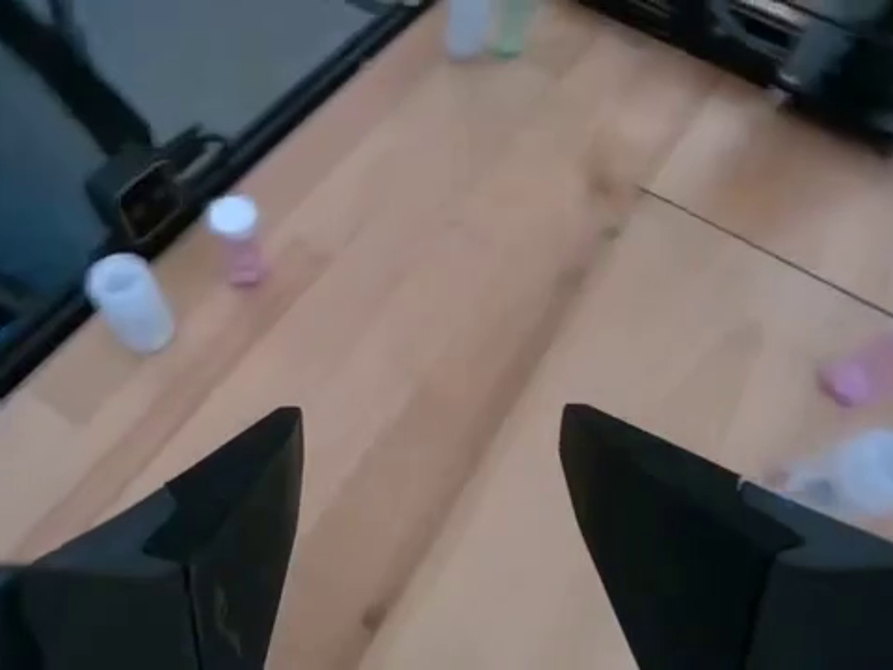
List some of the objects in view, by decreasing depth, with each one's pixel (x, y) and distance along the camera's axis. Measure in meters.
black electronic device: [138, 192]; 0.361 m
pink vial with white cap: [235, 218]; 0.339 m
white plastic cup: [125, 291]; 0.323 m

